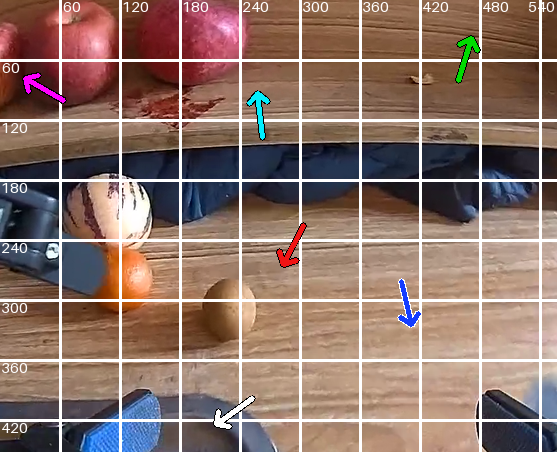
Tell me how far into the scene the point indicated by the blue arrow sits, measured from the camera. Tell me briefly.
The camera is 9.6 inches from the point indicated by the blue arrow.
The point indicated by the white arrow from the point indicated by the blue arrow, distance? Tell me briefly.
Straight line: 4.5 inches.
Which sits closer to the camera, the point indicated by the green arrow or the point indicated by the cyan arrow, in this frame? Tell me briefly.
The point indicated by the cyan arrow sits closer.
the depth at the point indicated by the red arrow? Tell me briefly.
Somewhere near 10.9 inches.
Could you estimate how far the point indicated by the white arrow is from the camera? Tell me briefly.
7.4 inches.
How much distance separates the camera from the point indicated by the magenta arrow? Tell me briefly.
Roughly 11.2 inches from the viewpoint.
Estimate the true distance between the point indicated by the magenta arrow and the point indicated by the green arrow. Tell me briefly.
They're about 12.5 inches apart.
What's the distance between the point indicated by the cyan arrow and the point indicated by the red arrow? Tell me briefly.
Approximately 4.1 inches.
